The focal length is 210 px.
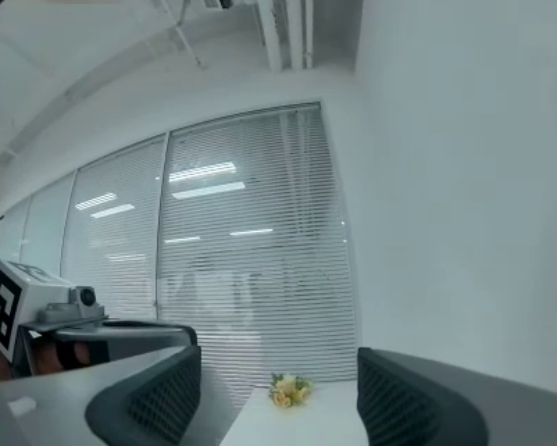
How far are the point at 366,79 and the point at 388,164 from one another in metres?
0.65

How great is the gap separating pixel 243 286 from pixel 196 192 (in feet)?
2.23

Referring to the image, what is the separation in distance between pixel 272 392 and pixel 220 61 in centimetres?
245.2

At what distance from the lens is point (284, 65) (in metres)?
1.51

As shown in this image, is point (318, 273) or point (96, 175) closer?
point (318, 273)

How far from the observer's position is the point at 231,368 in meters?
0.95

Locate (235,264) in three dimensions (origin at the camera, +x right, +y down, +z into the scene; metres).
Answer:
(-0.238, 0.228, 1.126)

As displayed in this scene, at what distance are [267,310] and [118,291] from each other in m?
1.06

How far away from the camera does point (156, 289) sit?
1.14 meters

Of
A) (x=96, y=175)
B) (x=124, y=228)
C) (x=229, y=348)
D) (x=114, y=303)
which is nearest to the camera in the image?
(x=229, y=348)

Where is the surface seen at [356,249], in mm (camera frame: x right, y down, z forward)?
(408, 134, 1057)

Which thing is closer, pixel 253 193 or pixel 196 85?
pixel 253 193

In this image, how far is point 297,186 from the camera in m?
1.22

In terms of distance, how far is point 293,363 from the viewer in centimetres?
92.8

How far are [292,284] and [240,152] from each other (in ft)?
2.93

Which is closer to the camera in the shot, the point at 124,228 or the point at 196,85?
the point at 124,228

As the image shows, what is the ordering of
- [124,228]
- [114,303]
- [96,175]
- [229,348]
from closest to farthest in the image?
1. [229,348]
2. [114,303]
3. [124,228]
4. [96,175]

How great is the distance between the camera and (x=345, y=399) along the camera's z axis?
68.8cm

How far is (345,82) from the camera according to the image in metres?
1.41

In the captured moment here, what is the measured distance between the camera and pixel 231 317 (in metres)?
1.04

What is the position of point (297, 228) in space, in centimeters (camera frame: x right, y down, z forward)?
(10.6, 2.9, 114.0)

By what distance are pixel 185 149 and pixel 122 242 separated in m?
0.81

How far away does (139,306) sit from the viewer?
1129 mm
